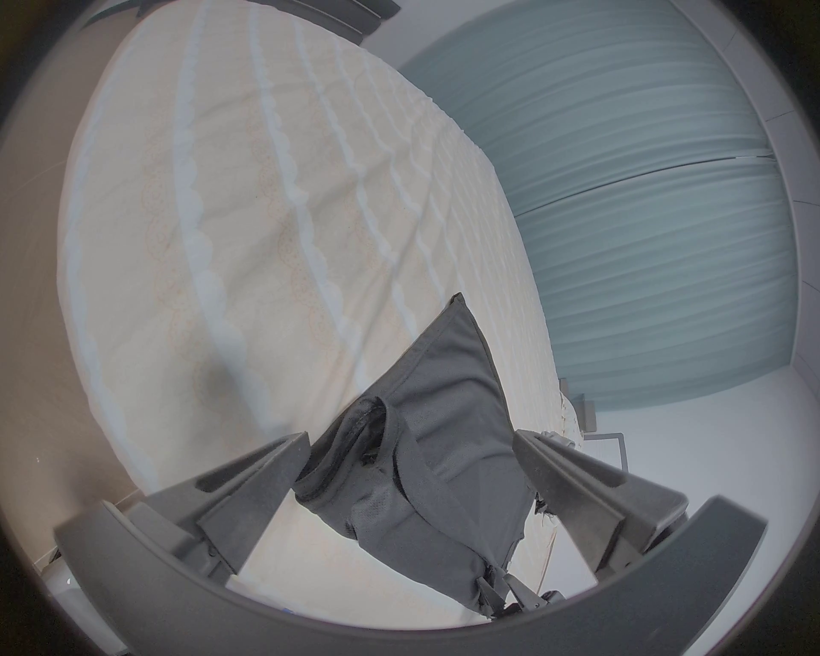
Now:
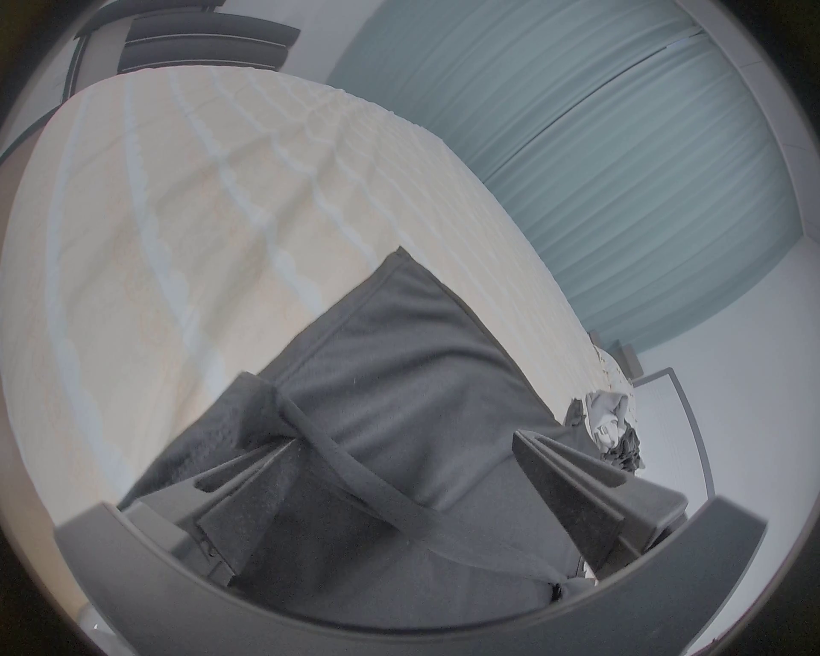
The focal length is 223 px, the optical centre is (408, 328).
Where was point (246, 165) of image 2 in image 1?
[374, 188]
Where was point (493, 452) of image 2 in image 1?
[479, 451]
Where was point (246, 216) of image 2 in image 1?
[378, 246]
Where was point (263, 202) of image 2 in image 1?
[387, 234]
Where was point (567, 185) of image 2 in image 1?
[586, 246]
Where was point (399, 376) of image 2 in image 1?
[445, 390]
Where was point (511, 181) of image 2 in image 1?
[539, 224]
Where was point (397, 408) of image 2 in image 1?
[441, 410]
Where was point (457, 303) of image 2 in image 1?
[482, 342]
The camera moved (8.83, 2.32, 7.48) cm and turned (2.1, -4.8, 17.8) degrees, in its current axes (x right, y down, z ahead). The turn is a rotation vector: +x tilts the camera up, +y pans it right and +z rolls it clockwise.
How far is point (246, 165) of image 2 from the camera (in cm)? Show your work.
Same point in image 1: (374, 188)
Lens distortion: too large to triangulate
Depth by eye ≈ 14.8 cm
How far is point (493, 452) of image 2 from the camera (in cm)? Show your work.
Same point in image 1: (479, 451)
Lens distortion: too large to triangulate
Depth by eye ≈ 18.4 cm
